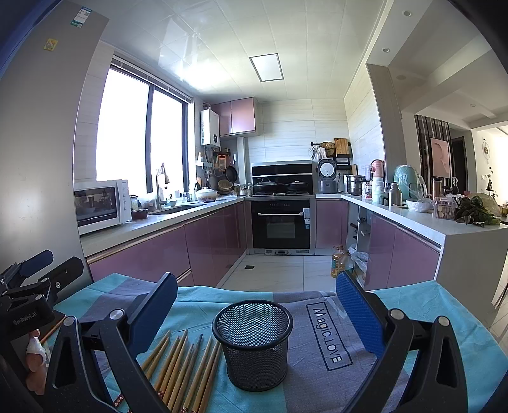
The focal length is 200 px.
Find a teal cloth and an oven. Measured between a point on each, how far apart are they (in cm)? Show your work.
Teal cloth: pixel (196, 306), depth ≈ 35.2 cm
Oven: pixel (281, 227), depth ≈ 249.7 cm
Gap across the image ≈ 45.8 cm
Depth gap = 249.7 − 35.2 = 214.5 cm
Distance = √(gap across the image² + depth gap²) = √(45.8² + 214.5²) = 219.3 cm
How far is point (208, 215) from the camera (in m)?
1.58
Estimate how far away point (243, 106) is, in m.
2.56
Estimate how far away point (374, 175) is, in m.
1.56
